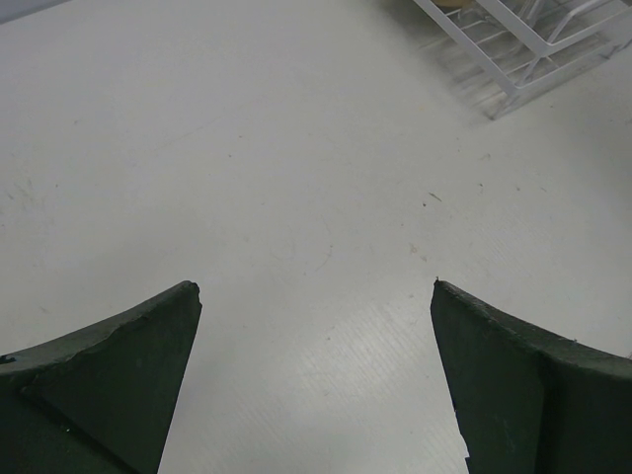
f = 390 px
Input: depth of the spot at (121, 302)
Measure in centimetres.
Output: approximately 33.9 centimetres
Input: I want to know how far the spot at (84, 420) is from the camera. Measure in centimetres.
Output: approximately 7.6 centimetres
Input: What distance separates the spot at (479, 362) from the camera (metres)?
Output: approximately 0.104 metres
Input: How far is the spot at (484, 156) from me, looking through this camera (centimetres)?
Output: approximately 43.6 centimetres
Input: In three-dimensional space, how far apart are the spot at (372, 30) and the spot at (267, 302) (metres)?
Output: approximately 0.382 metres
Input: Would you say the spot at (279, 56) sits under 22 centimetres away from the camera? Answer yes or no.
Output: no
